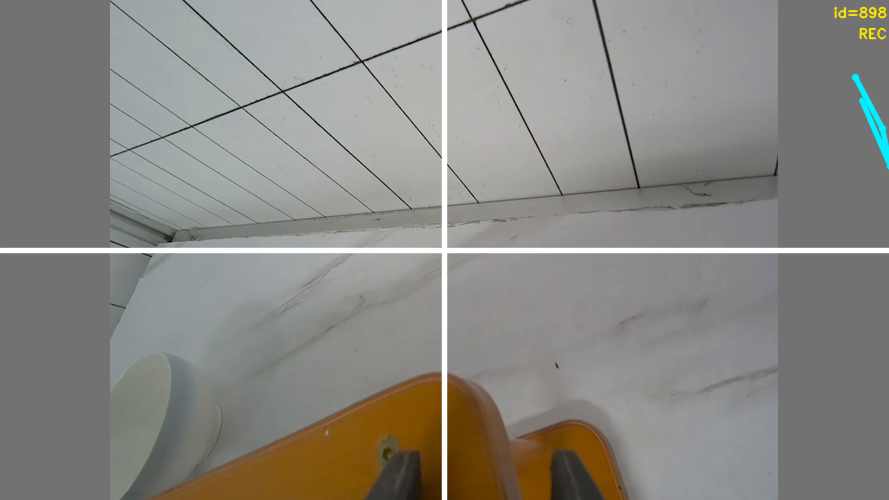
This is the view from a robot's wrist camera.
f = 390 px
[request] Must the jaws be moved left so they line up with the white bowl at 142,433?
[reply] yes
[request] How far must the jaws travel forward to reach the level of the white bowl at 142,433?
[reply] roughly 17 cm
